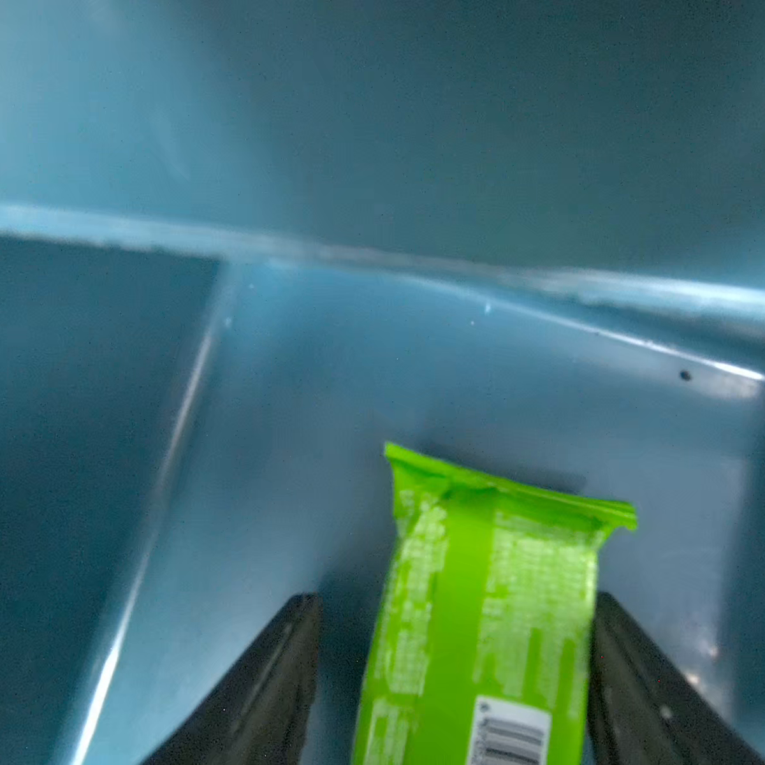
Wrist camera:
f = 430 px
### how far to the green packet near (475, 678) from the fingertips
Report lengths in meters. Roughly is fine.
0.02 meters

